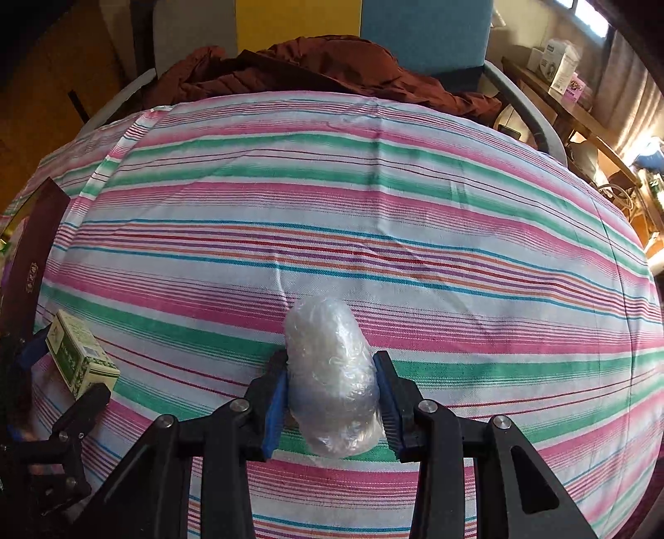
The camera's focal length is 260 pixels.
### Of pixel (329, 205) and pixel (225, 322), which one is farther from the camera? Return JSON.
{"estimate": "pixel (329, 205)"}

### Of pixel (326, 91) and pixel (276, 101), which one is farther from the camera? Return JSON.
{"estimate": "pixel (326, 91)"}

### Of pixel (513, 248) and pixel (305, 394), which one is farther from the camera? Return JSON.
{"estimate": "pixel (513, 248)"}

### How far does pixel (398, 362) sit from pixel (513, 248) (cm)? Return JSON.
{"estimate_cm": 13.1}

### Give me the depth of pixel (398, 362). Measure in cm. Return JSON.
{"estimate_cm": 13.4}

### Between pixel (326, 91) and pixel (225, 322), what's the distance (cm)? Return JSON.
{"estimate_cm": 32.3}

